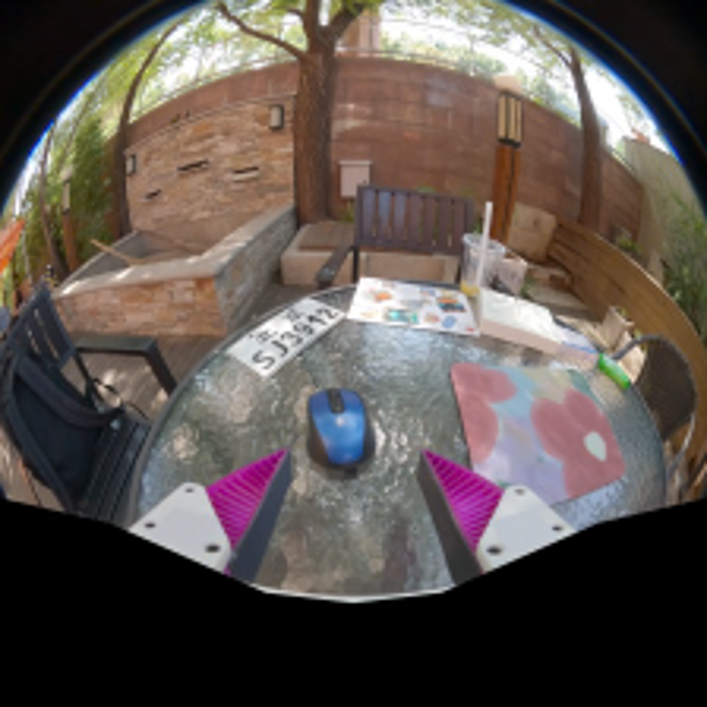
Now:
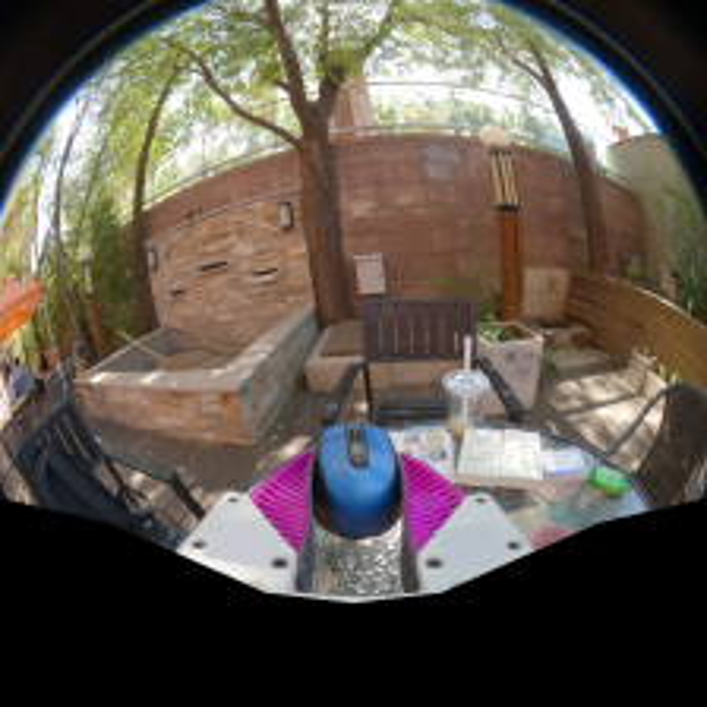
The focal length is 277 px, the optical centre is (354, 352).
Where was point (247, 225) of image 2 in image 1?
[234, 126]
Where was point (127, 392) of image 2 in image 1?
[98, 296]
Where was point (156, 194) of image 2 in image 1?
[142, 107]
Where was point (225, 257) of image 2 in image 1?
[207, 156]
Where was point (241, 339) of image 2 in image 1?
[214, 236]
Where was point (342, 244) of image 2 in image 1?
[330, 148]
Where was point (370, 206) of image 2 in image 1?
[365, 117]
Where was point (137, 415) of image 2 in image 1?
[106, 318]
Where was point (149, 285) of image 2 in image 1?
[125, 191]
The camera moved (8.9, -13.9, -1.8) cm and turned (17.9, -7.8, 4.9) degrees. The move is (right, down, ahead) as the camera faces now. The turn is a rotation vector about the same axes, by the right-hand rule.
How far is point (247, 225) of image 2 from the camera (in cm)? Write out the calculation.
Same point in image 1: (234, 126)
Lens distortion: too large to triangulate
Depth ≈ 283.3 cm
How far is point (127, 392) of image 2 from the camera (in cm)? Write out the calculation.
Same point in image 1: (98, 296)
Lens distortion: too large to triangulate
Depth ≈ 166.5 cm
